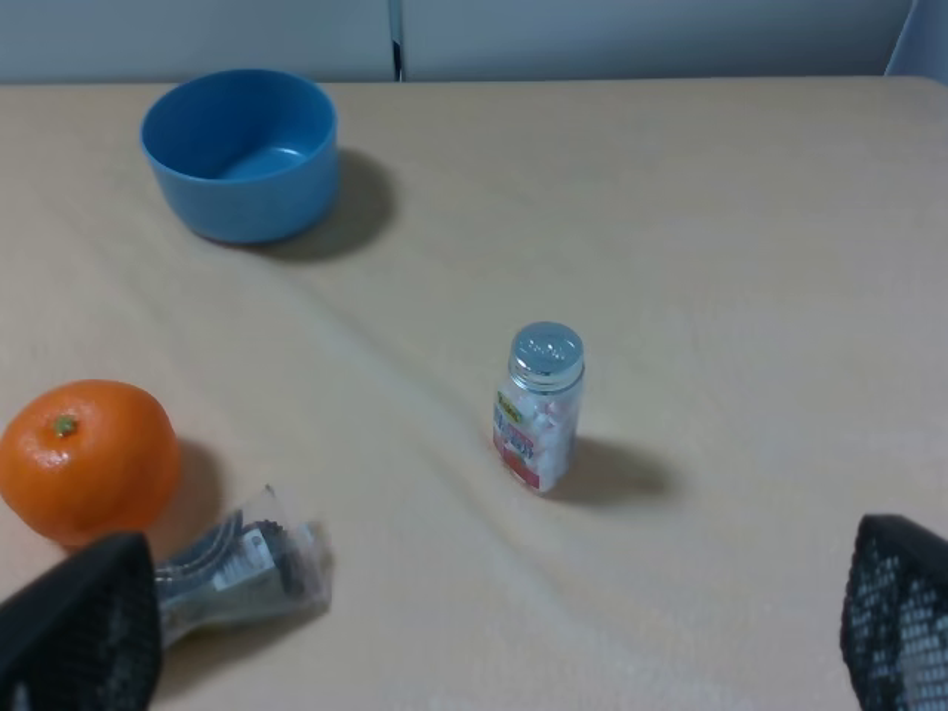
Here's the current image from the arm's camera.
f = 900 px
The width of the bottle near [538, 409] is 3.7 centimeters.
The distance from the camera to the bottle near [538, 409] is 39.2 centimeters.
